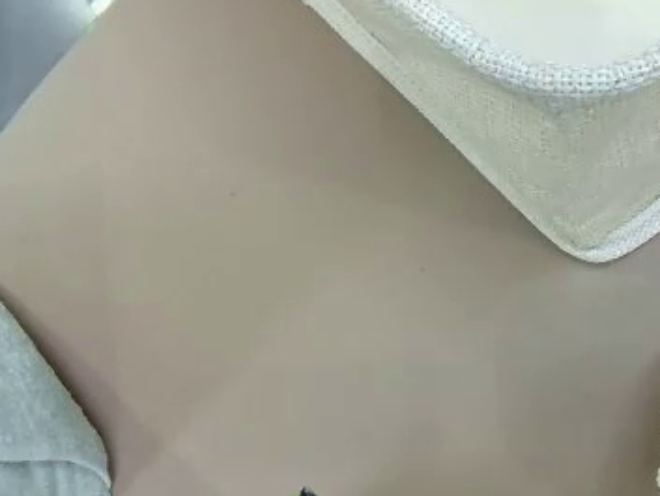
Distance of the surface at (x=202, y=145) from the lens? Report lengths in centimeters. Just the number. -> 30.4
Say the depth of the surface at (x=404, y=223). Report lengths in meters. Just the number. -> 0.262
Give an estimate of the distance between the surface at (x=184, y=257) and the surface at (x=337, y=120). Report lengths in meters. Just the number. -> 0.090
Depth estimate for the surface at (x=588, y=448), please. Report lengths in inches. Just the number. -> 8.7
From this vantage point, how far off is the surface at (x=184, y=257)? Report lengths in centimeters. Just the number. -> 29.8
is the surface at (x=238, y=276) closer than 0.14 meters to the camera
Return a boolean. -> False
